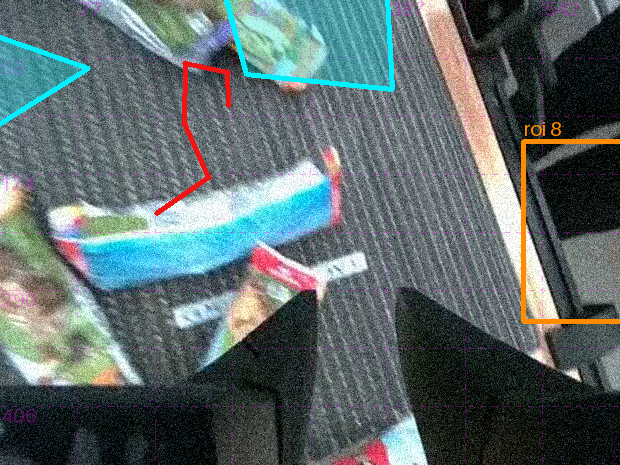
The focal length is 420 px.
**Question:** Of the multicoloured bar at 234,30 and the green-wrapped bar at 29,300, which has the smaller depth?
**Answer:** green-wrapped bar

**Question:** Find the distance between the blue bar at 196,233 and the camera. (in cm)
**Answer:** 18.7

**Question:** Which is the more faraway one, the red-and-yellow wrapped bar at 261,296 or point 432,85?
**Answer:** point 432,85

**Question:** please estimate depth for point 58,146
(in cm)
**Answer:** 19.7

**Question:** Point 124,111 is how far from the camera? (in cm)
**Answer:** 20.8

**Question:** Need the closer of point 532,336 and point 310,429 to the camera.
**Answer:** point 310,429

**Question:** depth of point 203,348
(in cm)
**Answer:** 19.8

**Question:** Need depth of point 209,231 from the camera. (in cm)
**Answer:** 18.9

